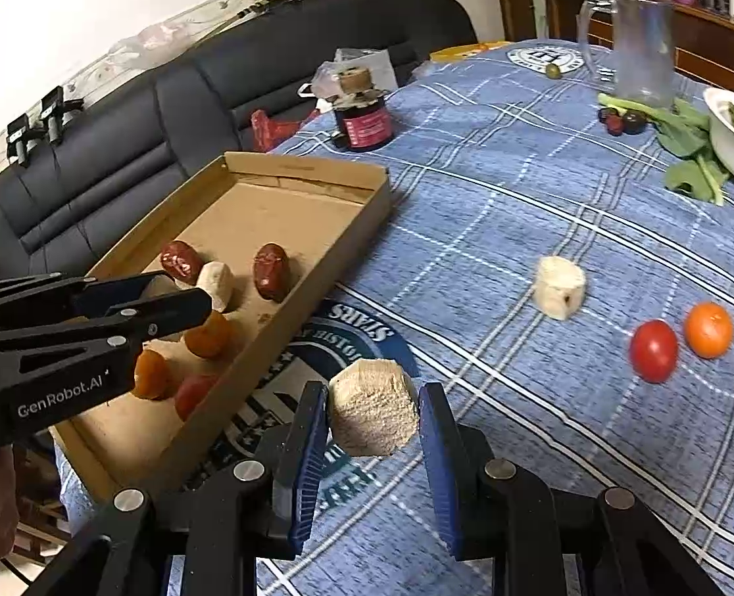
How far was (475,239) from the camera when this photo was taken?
0.939 ft

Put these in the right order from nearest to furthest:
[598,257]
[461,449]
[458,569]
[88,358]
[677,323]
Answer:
[461,449] < [88,358] < [458,569] < [677,323] < [598,257]

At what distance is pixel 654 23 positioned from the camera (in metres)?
0.269

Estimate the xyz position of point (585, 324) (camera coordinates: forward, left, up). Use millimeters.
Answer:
(218, -130, -17)

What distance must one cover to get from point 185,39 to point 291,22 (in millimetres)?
334

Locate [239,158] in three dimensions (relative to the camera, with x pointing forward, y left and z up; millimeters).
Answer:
(386, 132, 144)

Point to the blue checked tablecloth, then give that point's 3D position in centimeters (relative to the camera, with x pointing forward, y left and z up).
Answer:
[558,462], at (17.0, -9.3, -8.1)

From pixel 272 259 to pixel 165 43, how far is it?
1082 mm

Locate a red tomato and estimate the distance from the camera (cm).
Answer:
(654,351), 17.0 cm

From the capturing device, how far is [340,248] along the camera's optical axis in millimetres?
272

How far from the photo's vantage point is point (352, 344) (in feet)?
0.815

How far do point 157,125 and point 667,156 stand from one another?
46.75 inches

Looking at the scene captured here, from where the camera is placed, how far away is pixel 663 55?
0.955 feet

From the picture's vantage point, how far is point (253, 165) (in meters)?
0.384

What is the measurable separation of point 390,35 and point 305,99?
0.360 meters

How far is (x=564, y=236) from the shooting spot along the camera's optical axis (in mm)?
268

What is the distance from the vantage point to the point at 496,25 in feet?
4.353

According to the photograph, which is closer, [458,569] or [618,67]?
[458,569]

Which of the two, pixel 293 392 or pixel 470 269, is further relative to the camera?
pixel 470 269

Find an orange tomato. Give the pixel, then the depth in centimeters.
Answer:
(709,330), 16.5 centimeters
